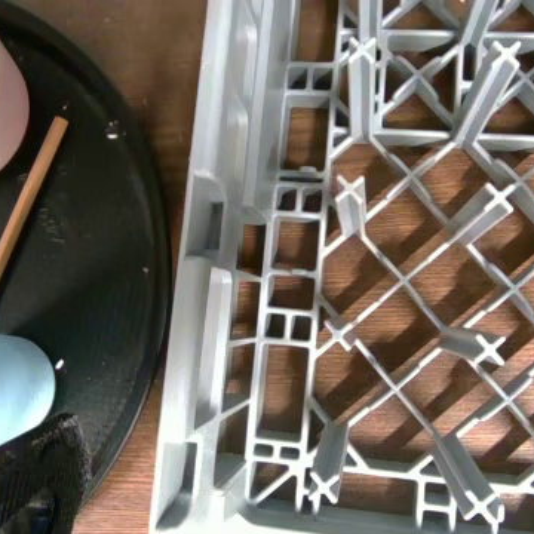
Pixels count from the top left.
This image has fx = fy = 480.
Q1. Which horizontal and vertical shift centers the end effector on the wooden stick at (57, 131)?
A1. 154 millimeters left; 25 millimeters up

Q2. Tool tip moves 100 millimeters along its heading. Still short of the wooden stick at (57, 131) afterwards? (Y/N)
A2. Y

